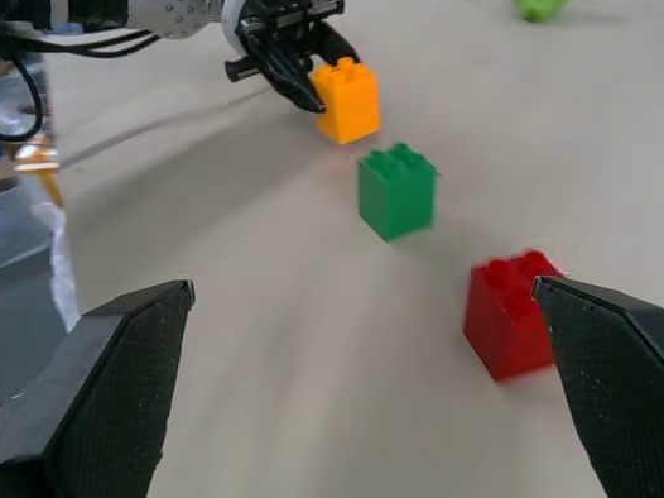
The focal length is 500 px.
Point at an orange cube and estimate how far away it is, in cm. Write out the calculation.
Pixel: (345, 85)
Edges: (341, 60), (353, 141)
Span in the image = √((353 − 341)² + (141 − 60)²) = 82 px
Real span ≈ 5.5 cm
Distance from the camera = focal length × real span ÷ span in the image = 500 × 5.5 ÷ 82 = 33.5 cm
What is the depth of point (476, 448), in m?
0.183
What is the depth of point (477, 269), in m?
0.193
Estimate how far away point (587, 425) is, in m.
0.084
